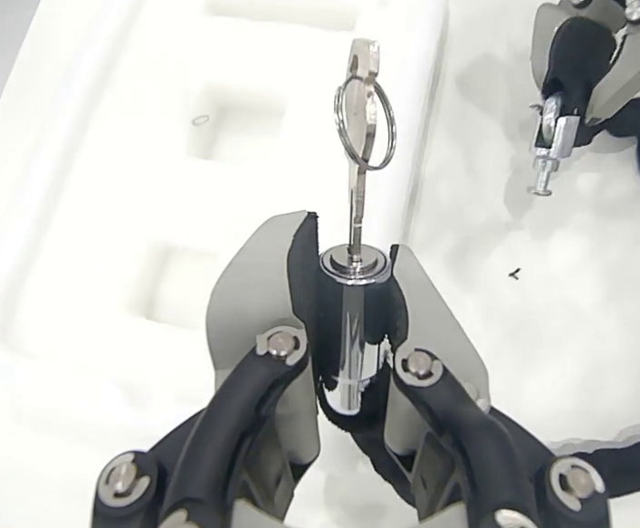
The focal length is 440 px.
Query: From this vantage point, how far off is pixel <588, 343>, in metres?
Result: Depth: 0.212 m.
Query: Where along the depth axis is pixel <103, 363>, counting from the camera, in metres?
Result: Roughly 0.208 m from the viewpoint.
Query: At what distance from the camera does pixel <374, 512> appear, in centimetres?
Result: Close to 20.5 cm.
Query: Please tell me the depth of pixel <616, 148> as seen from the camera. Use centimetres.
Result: 24.1 cm from the camera.
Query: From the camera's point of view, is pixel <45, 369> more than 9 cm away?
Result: yes
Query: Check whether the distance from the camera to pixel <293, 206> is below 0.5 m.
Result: yes
